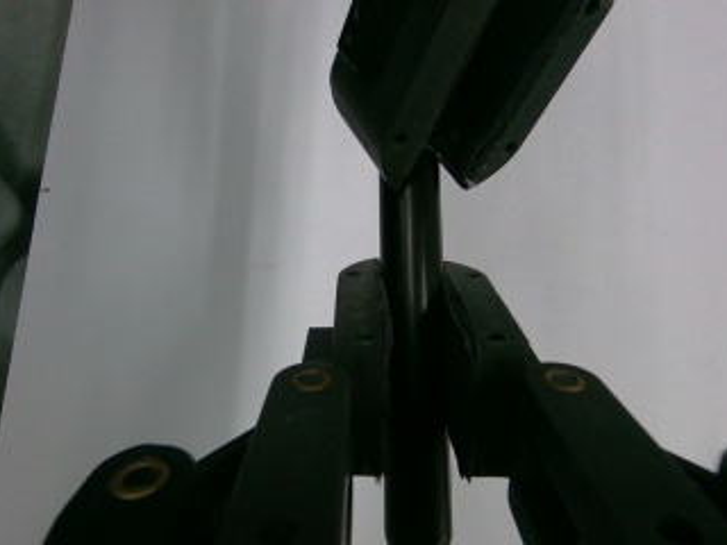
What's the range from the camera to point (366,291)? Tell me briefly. Roughly 91 mm.
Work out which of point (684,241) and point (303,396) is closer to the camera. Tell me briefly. point (303,396)
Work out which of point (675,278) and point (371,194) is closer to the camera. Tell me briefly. point (371,194)
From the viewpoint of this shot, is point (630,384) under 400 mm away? Yes.
